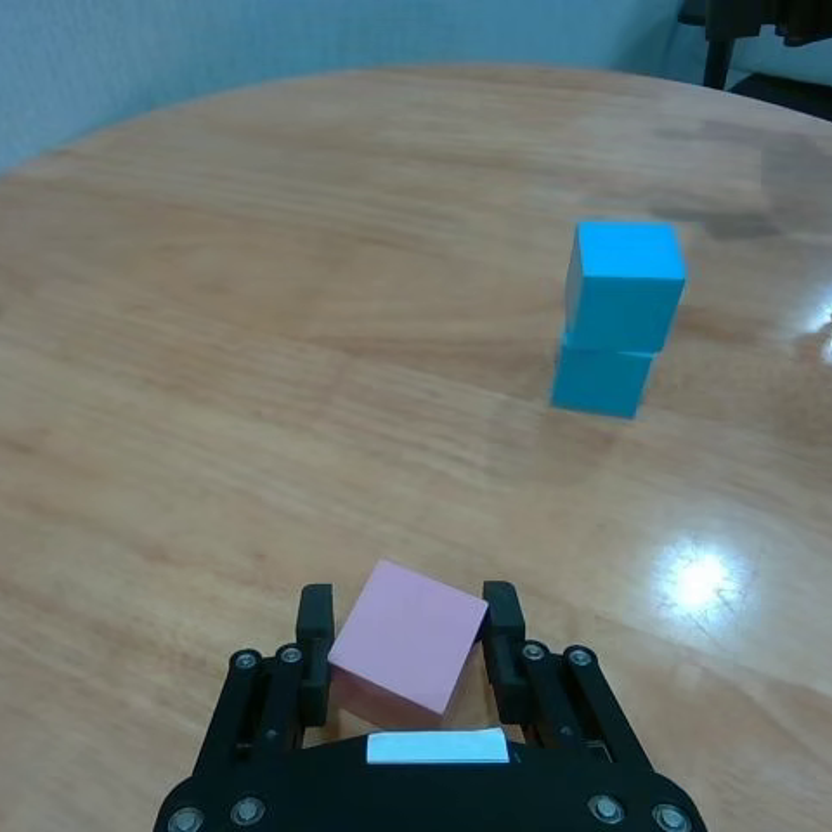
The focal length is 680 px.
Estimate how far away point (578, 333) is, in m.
0.220
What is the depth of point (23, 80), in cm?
39.7
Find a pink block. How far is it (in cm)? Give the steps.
Location: (404, 640)
Edge pixels: (372, 722), (429, 579)
Size in pixels = √((429 − 372)² + (722 − 579)²) = 154 px
Physical size ≈ 3.8 cm
Depth = focal length × physical size / size in pixels = 680 × 3.8 / 154 = 16.8 cm
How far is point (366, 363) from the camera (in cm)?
27.2
